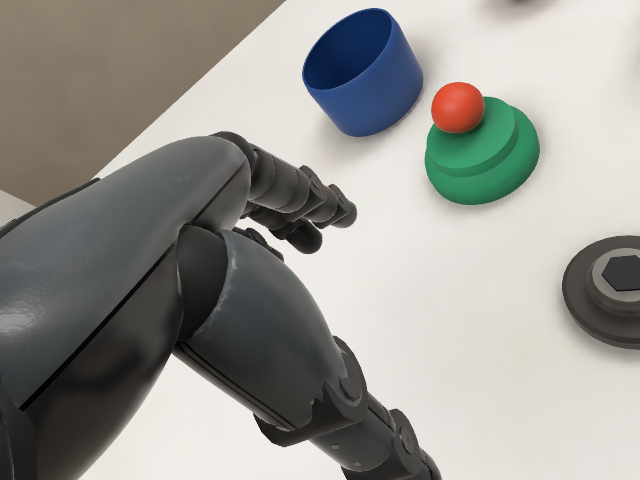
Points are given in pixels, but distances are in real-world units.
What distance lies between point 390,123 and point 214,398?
357mm

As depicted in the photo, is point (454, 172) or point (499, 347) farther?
point (454, 172)

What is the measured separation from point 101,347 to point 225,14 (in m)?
1.941

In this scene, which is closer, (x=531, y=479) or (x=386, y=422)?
(x=386, y=422)

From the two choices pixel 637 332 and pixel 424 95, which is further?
pixel 424 95

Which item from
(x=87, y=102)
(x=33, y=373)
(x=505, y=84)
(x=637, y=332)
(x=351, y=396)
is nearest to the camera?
(x=33, y=373)

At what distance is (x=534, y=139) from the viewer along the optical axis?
36.5 centimetres

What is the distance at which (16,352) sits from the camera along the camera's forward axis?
2.14 inches

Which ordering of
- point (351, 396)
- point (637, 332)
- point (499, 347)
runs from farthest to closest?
1. point (499, 347)
2. point (637, 332)
3. point (351, 396)

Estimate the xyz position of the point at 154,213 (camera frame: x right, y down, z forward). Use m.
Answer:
(-0.031, -0.005, 0.082)

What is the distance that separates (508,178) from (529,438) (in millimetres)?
200

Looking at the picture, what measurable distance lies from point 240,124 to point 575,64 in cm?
46.1

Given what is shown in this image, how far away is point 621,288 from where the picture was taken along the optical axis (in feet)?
0.866

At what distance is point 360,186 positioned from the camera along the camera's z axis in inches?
18.82

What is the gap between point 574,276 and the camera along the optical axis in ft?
0.991

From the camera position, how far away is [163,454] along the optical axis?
46.3cm

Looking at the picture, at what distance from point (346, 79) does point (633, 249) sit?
393mm

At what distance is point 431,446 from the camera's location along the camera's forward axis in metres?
0.320

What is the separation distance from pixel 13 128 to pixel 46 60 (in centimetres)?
35.0

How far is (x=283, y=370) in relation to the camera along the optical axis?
0.093 m

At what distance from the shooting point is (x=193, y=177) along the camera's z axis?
9.9cm

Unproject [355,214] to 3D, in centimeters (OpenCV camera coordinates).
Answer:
(1.7, -1.2, 21.1)

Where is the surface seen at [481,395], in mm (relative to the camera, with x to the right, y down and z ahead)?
(119, 114, 317)
